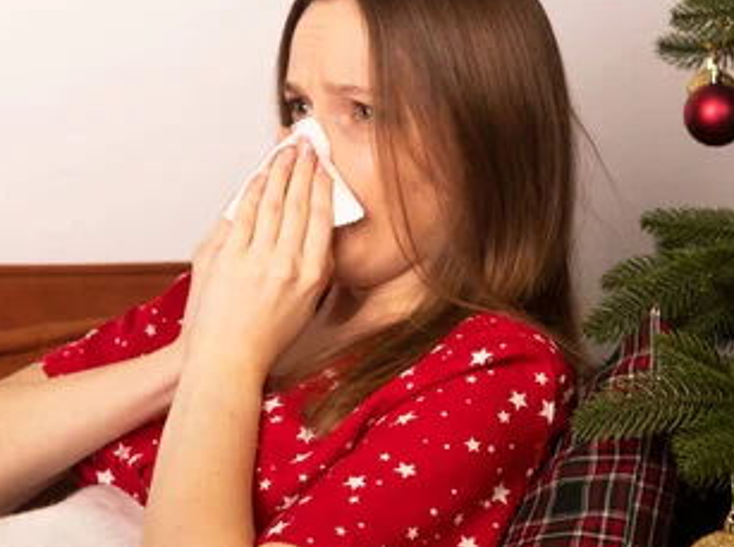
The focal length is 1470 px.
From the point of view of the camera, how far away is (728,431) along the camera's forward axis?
3.87ft

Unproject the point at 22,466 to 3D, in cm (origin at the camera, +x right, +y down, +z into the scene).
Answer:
(-35, 20, 150)

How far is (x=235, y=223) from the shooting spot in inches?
54.7

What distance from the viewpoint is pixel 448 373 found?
51.4 inches

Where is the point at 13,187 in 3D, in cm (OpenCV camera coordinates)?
(-51, -12, 212)

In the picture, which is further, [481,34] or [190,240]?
[190,240]

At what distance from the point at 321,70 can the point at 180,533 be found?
51 centimetres

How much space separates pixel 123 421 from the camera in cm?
148

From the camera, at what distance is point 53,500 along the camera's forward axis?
1.68 meters

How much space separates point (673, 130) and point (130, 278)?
3.14ft

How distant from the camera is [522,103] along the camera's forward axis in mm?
1500

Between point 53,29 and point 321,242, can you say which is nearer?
point 321,242

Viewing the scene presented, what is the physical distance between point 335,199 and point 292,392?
0.19 m

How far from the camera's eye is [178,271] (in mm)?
2023

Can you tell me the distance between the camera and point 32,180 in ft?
6.99

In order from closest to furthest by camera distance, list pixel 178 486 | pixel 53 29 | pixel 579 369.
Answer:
pixel 178 486, pixel 579 369, pixel 53 29

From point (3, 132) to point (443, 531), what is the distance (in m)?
1.11

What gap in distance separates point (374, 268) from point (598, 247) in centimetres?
103

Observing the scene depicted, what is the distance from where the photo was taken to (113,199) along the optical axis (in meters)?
2.18

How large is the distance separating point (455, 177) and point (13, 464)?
21.2 inches

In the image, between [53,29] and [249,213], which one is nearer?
[249,213]

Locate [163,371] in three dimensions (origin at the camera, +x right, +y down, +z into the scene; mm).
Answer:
(-203, 98, 1460)

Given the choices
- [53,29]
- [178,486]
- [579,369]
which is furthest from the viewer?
[53,29]
